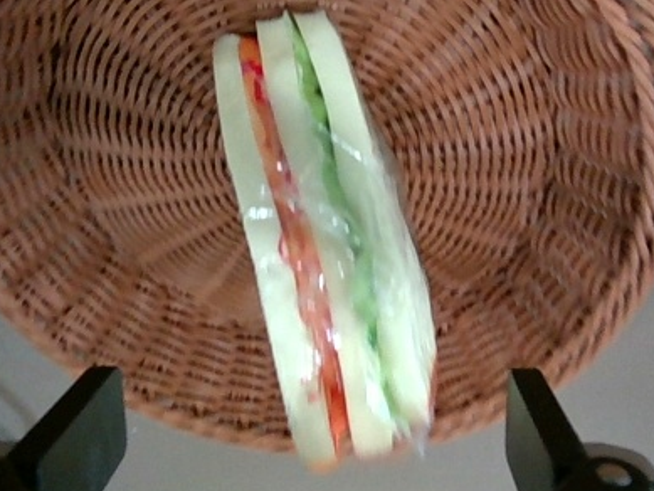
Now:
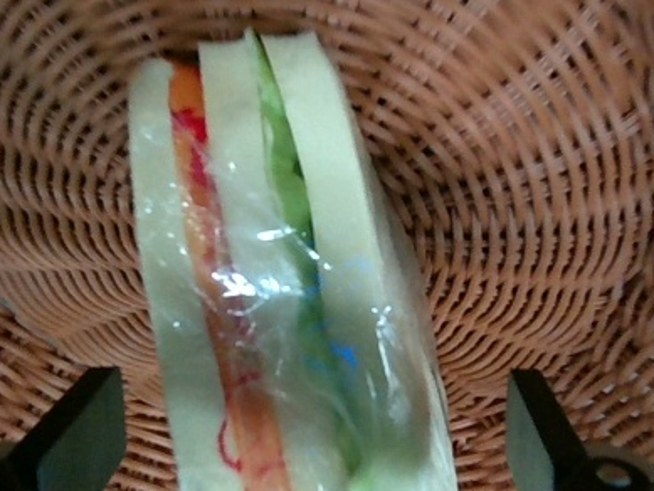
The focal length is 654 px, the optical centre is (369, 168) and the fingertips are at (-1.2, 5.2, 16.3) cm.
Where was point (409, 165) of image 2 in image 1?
[388, 99]
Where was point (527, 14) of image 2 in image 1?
out of view
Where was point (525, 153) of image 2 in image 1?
[461, 89]
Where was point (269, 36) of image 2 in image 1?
[298, 13]
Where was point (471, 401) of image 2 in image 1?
[448, 293]
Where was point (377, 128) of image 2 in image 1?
[366, 75]
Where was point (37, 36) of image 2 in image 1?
[149, 30]
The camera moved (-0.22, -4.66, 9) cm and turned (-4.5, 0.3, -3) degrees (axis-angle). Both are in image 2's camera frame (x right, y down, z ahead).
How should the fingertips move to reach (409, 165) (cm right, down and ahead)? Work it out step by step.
In image 1: (388, 99)
Lens distortion: small
Without the rotation = (388, 99) rotated by (4.5, -0.3, 3) degrees = (390, 48)
Shift in y = 48 - 165 = -117 px
Pixels from centre = 48 - 168 = -120 px
Depth = (focal length * move down - pixels from centre * move ahead) / shift = (654 * (-4.66) - (-120) * 9) / (-117) = (-3047.64 - (-1080)) / (-117) = -1967.64 / (-117) = 16.8 cm
Right of the camera = (x - centre x) * depth / focal length = (409 - 369) * 16.8 / 654 = 1.0 cm
Down from the camera = (y - centre y) * depth / focal length = (165 - 168) * 16.8 / 654 = -0.1 cm
From the fingertips = (right, down, depth) - fingertips = (1.0, -0.1, 16.8) - (-1.2, 5.2, 16.3) = (2.2, -5.3, 0.5) cm
Would the fingertips close on that exact spot? no
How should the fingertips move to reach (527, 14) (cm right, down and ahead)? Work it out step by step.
In image 1: out of view, so can't triangulate
Depth by eye: about 15.1 cm
Right of the camera = (x - centre x) * depth / focal length = (527 - 369) * 15.1 / 654 = 3.6 cm
Down from the camera = (y - centre y) * depth / focal length = (14 - 168) * 15.1 / 654 = -3.6 cm
From the fingertips = (right, down, depth) - fingertips = (3.6, -3.6, 15.1) - (-1.2, 5.2, 16.3) = (4.8, -8.8, -1.2) cm
Would the fingertips close on that exact spot? no
